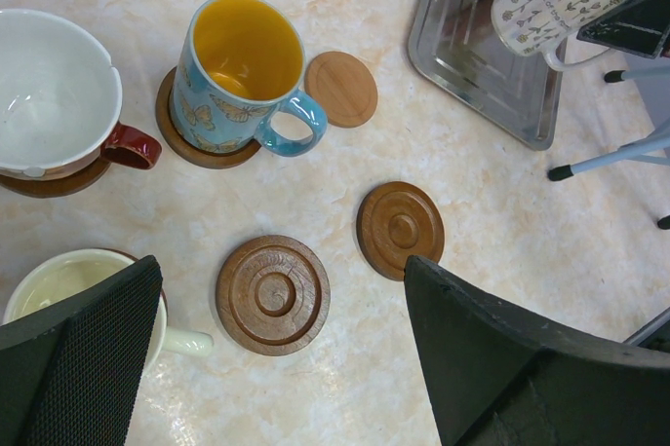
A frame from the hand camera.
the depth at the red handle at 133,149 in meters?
0.293m
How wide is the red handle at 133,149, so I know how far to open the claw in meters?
0.036m
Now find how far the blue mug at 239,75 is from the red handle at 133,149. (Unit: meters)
0.143m
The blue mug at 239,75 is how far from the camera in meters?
0.390m
